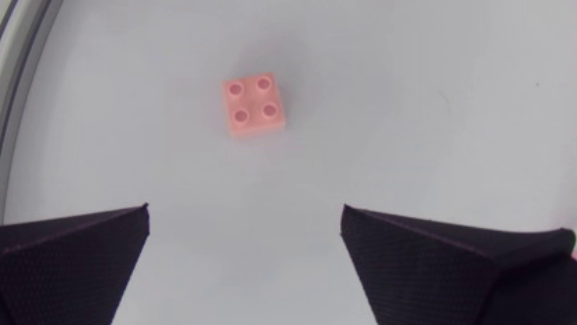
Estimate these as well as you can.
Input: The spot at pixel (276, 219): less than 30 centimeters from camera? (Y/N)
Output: Y
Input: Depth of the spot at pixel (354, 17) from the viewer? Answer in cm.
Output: 20.6 centimeters, roughly.
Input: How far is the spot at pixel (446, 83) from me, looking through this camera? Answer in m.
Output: 0.205 meters.
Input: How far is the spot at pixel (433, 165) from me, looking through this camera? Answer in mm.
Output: Around 196 millimeters.
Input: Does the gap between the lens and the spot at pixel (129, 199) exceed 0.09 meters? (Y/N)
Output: Y
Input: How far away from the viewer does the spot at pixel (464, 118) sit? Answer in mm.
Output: 203 millimeters from the camera.
